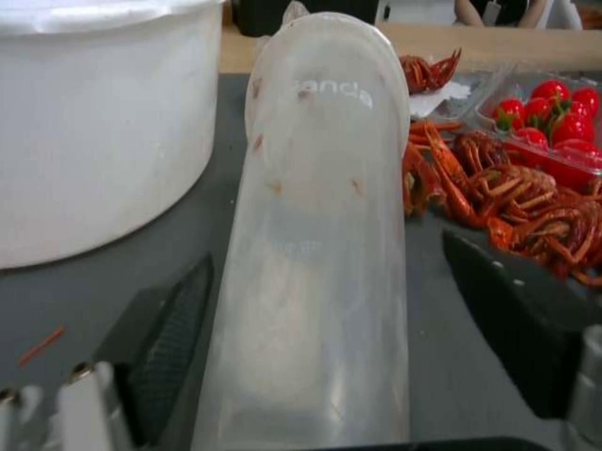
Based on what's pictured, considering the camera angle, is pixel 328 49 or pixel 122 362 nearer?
pixel 122 362

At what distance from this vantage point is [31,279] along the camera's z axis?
0.15 m

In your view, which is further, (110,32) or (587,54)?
(587,54)

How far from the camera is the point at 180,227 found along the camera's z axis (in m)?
0.18

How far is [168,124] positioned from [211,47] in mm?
38

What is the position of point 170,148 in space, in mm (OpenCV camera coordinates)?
(-69, -32, 159)

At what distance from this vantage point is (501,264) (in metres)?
0.09

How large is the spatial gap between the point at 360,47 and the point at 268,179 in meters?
0.07

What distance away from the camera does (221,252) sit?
171 mm

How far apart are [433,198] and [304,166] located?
0.401ft

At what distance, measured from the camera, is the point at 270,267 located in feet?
0.29

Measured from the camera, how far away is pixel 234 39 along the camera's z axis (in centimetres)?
43.9

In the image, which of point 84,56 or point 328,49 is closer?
point 84,56

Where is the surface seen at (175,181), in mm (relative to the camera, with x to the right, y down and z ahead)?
(-73, -21, 176)

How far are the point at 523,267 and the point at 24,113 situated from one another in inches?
6.65

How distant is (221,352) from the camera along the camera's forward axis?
85 millimetres

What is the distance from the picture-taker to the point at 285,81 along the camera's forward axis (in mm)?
129

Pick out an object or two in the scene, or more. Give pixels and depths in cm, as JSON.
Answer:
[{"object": "cup", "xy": [319, 250], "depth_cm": 8.8}]
